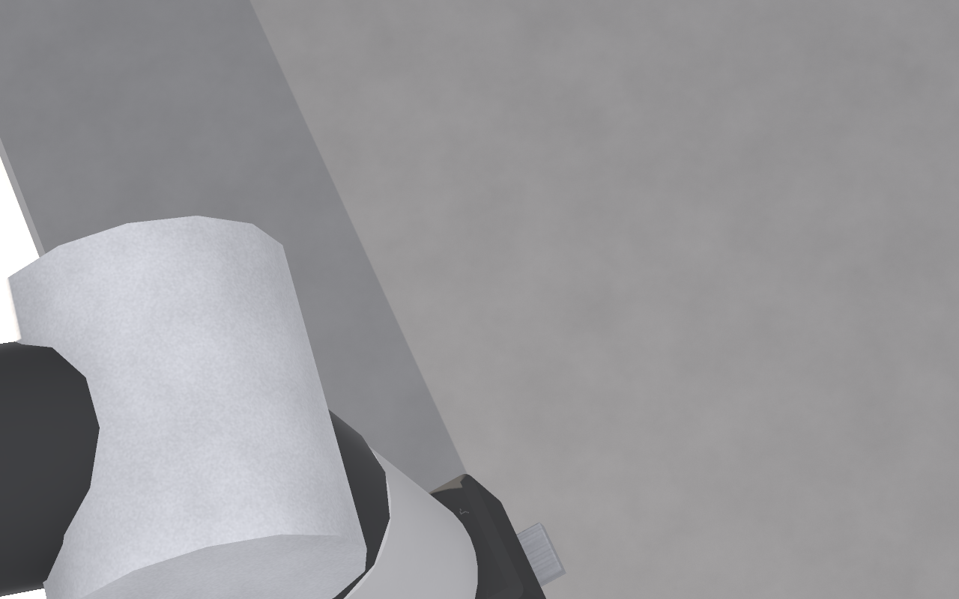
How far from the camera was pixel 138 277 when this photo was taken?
497 mm

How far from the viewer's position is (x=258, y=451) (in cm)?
48.5

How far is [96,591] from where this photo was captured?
1.563 feet

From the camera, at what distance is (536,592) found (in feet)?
2.15

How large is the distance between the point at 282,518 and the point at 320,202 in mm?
1435

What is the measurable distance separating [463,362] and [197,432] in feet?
4.43

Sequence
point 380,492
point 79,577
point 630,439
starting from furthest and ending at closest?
point 630,439 > point 380,492 > point 79,577

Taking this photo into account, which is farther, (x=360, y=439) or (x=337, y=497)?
(x=360, y=439)

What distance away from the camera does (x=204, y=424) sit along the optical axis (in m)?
0.48

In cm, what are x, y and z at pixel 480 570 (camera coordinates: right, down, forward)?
(0.0, 8.0, 64.4)

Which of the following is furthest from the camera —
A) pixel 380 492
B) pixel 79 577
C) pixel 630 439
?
pixel 630 439

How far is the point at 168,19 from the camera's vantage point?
1994mm

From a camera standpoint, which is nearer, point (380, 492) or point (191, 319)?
point (191, 319)

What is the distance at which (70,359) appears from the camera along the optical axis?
0.49m

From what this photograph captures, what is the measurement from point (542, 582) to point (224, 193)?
128.2cm

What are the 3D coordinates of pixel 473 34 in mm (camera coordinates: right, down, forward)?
(-6, -237, 1947)

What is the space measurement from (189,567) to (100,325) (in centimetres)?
5.9

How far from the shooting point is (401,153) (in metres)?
1.91

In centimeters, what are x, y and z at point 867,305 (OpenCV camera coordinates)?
(32.1, 0.5, 180.5)

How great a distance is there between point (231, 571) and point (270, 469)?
0.03m

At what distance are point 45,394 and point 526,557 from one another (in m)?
0.23

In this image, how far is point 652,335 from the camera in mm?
1820
